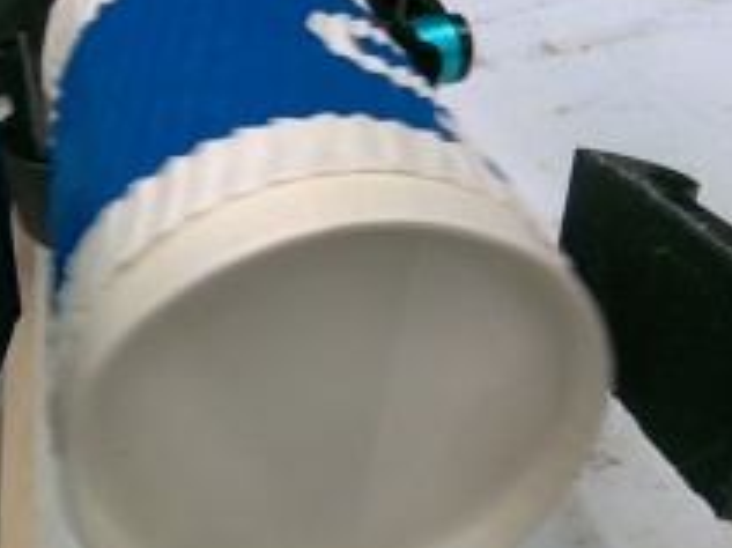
(1) Work out how much farther the point at <563, 525> lies from the camera than the point at <161, 244> does.
Solution: Approx. 15.1 cm
(2) Tell me how far into the scene the point at <376, 459> sits, measured from the camera.
Solution: Approx. 7.8 cm
(3) how much farther is the point at <678, 1> compared to the point at <685, 286>
Solution: Approx. 36.1 cm
